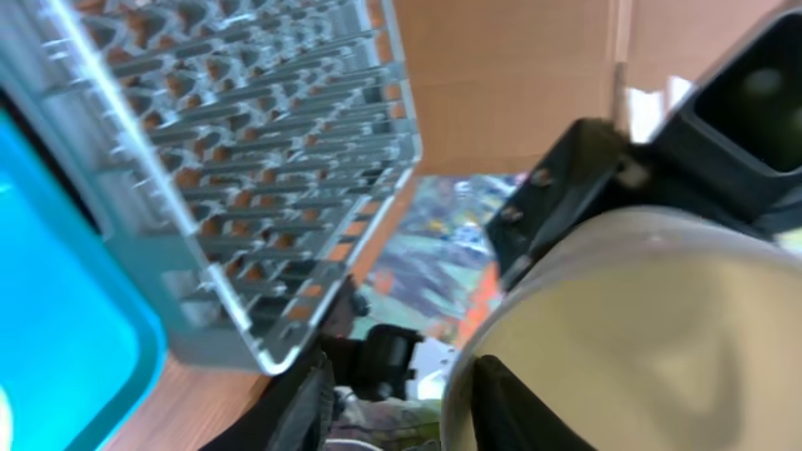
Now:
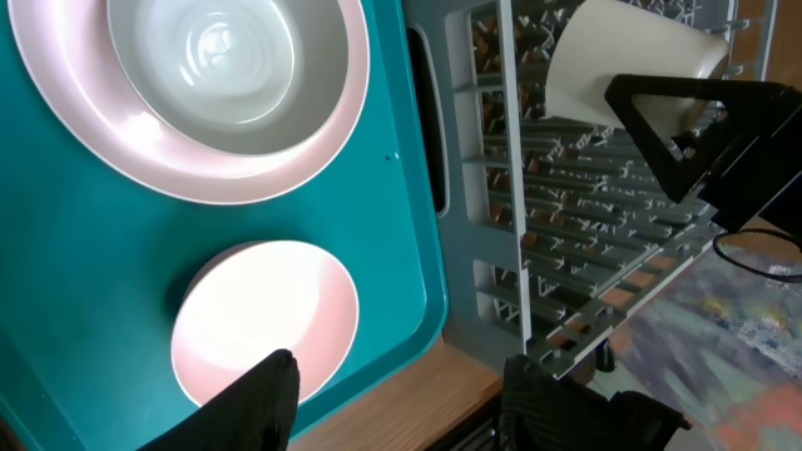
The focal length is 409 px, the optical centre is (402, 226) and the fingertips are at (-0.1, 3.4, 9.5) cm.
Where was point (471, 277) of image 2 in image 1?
[168, 291]
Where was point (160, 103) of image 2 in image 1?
out of view
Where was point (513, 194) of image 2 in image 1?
[164, 194]
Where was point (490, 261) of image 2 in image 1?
[179, 268]
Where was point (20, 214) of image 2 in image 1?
out of view
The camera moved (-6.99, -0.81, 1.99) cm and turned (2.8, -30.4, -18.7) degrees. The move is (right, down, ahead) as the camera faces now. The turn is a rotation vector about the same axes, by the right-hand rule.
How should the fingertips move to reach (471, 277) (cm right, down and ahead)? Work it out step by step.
Match in image 1: (168, 291)
Lens distortion: small
Without the rotation = (168, 291) rotated by (-2.8, 30.4, 18.7) degrees = (393, 266)
Shift in x = 393 - 471 = -78 px
Pixels from centre = 393 - 402 = -9 px
Depth = (focal length * move right - pixels from centre * move ahead) / shift = (409 * (-6.99) - (-9) * 1.99) / (-78) = (-2858.91 - (-17.91)) / (-78) = -2841 / (-78) = 36.4 cm
Right of the camera = (x - centre x) * depth / focal length = (471 - 402) * 36.4 / 409 = 6.1 cm
Down from the camera = (y - centre y) * depth / focal length = (277 - 226) * 36.4 / 409 = 4.5 cm
Offset = (right, down, depth) - fingertips = (6.1, 4.5, 36.4) - (-0.1, 3.4, 9.5) = (6.2, 1.1, 26.9) cm
If I closed now, would that point be between the fingertips? no
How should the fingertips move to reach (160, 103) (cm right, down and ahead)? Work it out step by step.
Match in image 1: out of view, so can't triangulate
Depth by eye ~ 22.4 cm
Right of the camera ~ -13.4 cm
Down from the camera ~ -6.9 cm
Offset = (right, down, depth) - fingertips = (-13.4, -6.9, 22.4) - (-0.1, 3.4, 9.5) = (-13.3, -10.3, 12.9) cm
If I closed now, would that point be between the fingertips? no
